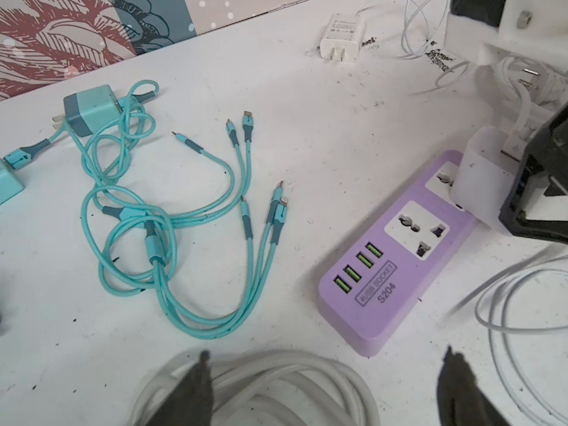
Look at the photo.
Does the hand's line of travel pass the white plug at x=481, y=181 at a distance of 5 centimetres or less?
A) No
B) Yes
A
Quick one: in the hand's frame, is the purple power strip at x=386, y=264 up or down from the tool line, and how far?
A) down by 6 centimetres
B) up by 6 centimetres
A
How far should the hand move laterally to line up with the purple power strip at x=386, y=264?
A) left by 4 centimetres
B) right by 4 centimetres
B
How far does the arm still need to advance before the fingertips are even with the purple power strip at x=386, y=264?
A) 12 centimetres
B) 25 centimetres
A
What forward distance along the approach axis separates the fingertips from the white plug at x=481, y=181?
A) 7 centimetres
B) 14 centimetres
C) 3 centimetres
B
